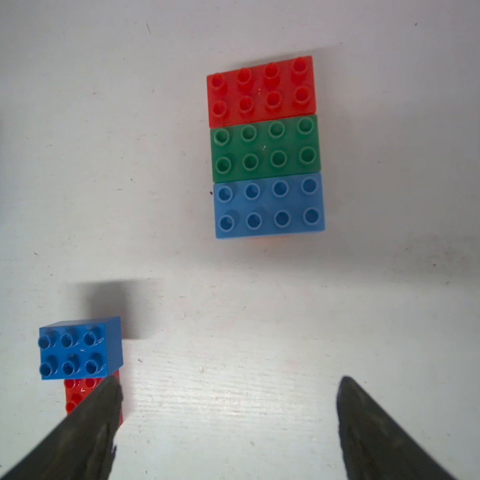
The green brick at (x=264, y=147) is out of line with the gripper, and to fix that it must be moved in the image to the left.
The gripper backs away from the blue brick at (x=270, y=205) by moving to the left.
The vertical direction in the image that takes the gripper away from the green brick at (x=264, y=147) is down.
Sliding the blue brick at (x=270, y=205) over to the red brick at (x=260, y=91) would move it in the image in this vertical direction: up.
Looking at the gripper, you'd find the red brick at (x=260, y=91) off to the right in this shot.
